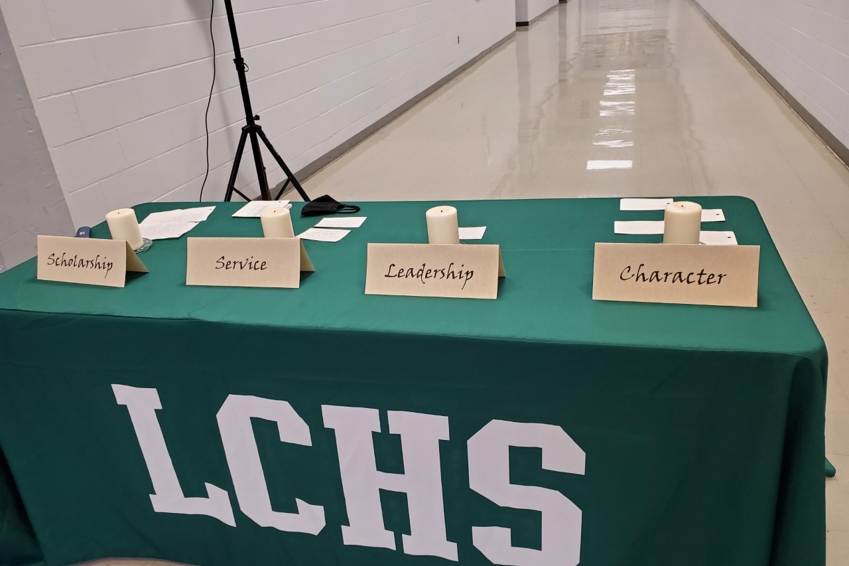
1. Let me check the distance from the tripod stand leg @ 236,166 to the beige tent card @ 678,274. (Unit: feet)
6.8 feet
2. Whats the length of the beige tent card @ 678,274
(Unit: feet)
0.9 feet
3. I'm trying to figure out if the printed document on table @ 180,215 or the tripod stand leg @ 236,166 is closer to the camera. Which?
The printed document on table
